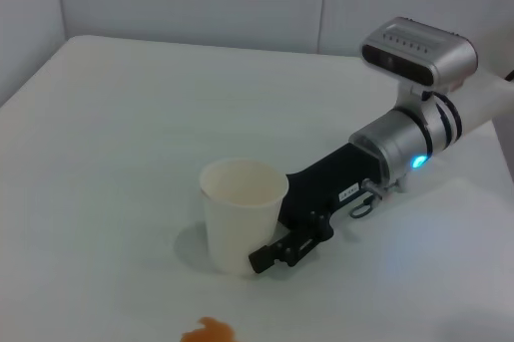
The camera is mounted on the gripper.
What is the maximum extent of the paper cup?
A) 0.10 m
B) 0.21 m
A)
Is the paper cup more than 0.034 m wide, edge to edge?
A) Yes
B) No
A)
